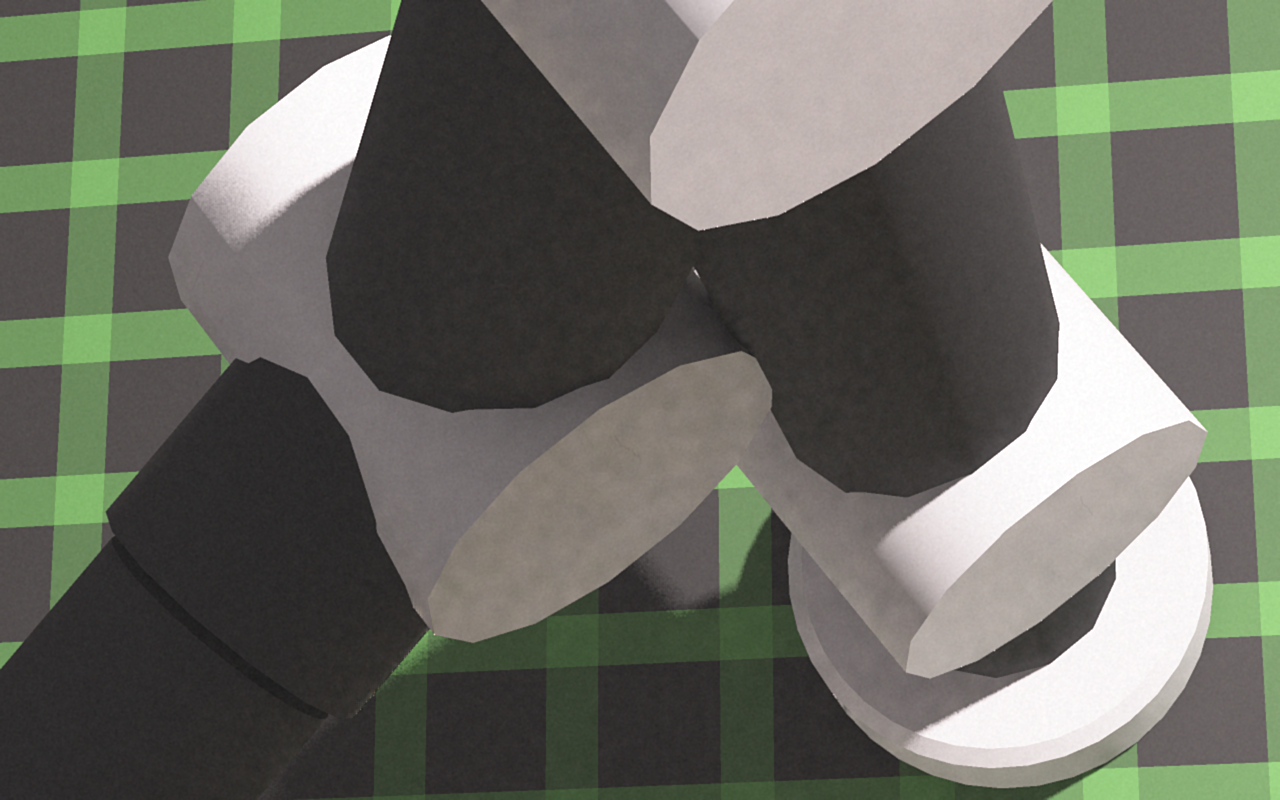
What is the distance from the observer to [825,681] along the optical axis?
2.795 ft

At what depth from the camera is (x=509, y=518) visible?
61.1 centimetres

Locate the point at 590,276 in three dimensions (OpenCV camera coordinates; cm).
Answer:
(-0.8, -1.9, 54.4)

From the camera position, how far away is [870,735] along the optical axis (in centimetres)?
86.6

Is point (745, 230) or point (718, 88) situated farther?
point (745, 230)

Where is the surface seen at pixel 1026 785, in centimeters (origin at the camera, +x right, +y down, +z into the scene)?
(9.6, 9.6, 86.0)

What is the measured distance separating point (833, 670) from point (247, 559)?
0.854ft

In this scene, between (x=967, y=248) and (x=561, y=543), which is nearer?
(x=967, y=248)

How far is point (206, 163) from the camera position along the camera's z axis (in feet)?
3.156

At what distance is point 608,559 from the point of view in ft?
2.165

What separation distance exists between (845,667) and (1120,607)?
0.069 metres

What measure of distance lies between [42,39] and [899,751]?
12.93 inches

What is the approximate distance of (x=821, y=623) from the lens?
85.2cm

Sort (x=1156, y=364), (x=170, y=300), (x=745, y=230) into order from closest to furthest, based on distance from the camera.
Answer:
(x=745, y=230) → (x=1156, y=364) → (x=170, y=300)

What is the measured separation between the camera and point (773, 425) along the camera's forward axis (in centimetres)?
70.2

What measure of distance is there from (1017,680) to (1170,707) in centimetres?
4.9

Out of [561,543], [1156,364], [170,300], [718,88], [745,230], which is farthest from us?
[170,300]

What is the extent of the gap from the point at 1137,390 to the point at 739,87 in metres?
0.271

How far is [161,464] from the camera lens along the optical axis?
63.8cm

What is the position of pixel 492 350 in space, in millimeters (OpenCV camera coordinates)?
(-25, -8, 575)

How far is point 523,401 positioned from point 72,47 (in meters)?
0.421

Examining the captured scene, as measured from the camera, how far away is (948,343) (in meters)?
0.606

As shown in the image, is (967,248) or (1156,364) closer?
(967,248)
